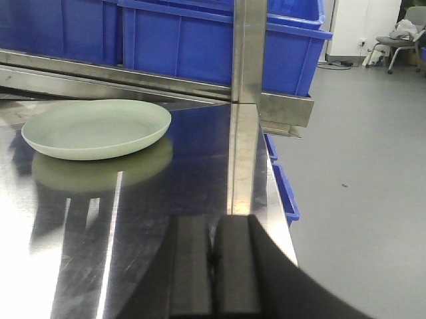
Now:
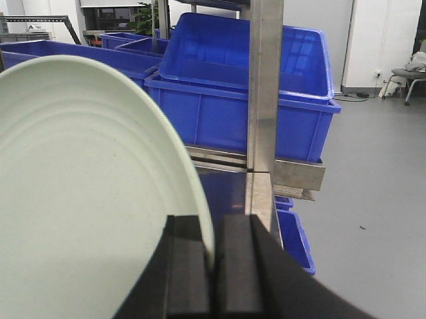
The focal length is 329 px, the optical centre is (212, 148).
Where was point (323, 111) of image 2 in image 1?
[314, 38]
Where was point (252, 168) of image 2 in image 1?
[237, 100]
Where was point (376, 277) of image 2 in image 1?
[357, 230]
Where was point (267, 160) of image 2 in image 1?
[254, 90]
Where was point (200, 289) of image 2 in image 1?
on the gripper
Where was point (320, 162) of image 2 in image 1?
[308, 96]
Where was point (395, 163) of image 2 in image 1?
[377, 126]
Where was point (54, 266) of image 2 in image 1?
out of view
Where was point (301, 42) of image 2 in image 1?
out of view
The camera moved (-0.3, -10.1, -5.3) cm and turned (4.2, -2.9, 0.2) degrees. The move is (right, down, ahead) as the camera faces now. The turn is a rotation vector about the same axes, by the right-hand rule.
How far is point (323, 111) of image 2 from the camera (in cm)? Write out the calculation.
Same point in image 1: (314, 38)
Lens distortion: small
With the camera's turn undone = (314, 38) rotated by (-4.2, 2.9, -0.2) degrees = (330, 62)
Shift in y = 62 − 111 = -49 px
Pixels from centre = 62 − 148 = -86 px
Depth = (focal length × move down − pixels from centre × move ahead) ÷ shift = (329 × (-10.1) − (-86) × (-5.3)) ÷ (-49) = (-3322.9 − 455.8) ÷ (-49) = -3778.7 ÷ (-49) = 77.1 cm
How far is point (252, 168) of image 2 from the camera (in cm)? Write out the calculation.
Same point in image 1: (237, 100)
Lens distortion: small
With the camera's turn undone = (237, 100) rotated by (-4.2, 2.9, -0.2) degrees = (253, 124)
Shift in y = 124 − 168 = -44 px
Pixels from centre = 124 − 148 = -24 px
Depth = (focal length × move down − pixels from centre × move ahead) ÷ shift = (329 × (-10.1) − (-24) × (-5.3)) ÷ (-44) = (-3322.9 − 127.2) ÷ (-44) = -3450.1 ÷ (-44) = 78.4 cm
